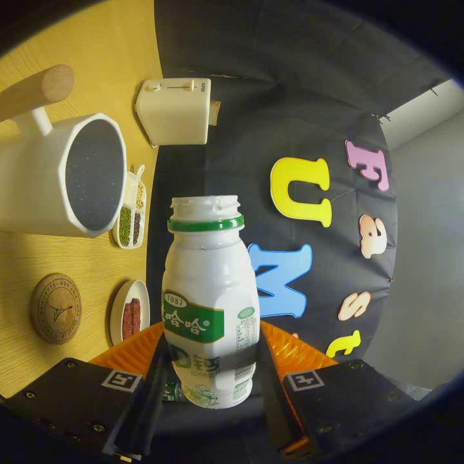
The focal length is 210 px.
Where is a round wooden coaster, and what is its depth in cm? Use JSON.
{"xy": [55, 310], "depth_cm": 15.5}
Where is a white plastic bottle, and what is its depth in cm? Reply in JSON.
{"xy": [209, 310], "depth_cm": 8.7}
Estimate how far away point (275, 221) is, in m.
0.611
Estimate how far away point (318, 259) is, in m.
0.614
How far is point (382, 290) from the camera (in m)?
0.637
